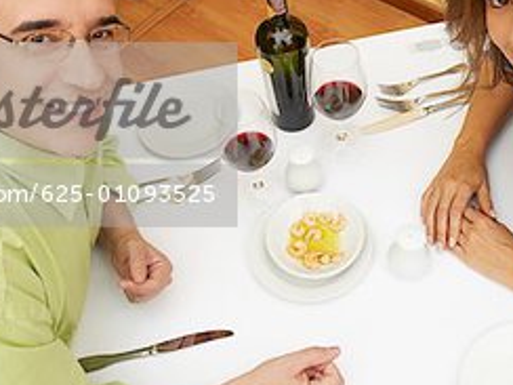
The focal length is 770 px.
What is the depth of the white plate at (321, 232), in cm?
124.9
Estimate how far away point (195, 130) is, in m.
1.439
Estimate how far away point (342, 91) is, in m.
1.429
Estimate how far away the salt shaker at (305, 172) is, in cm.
130.5
